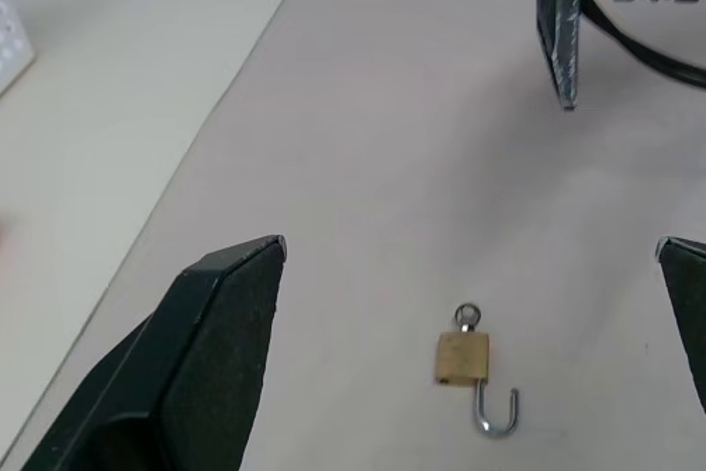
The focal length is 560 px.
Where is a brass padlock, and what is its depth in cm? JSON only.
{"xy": [461, 352], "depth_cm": 23.7}
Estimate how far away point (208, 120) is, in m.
0.376
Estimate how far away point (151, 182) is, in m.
0.333
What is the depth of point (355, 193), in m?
0.315
